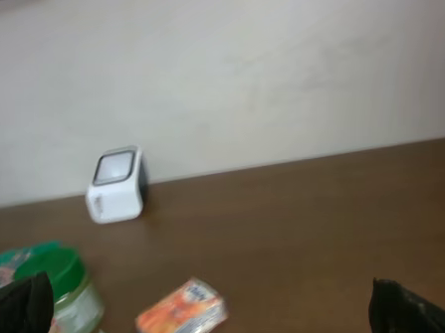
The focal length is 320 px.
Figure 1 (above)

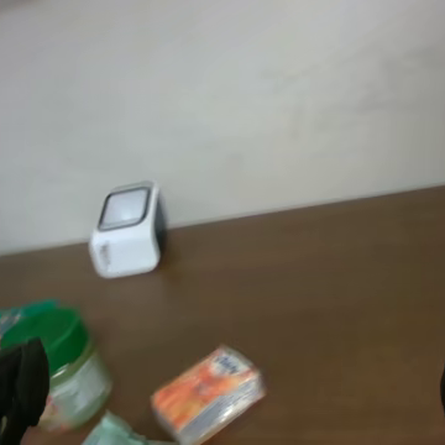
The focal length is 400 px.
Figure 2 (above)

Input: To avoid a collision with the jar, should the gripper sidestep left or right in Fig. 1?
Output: right
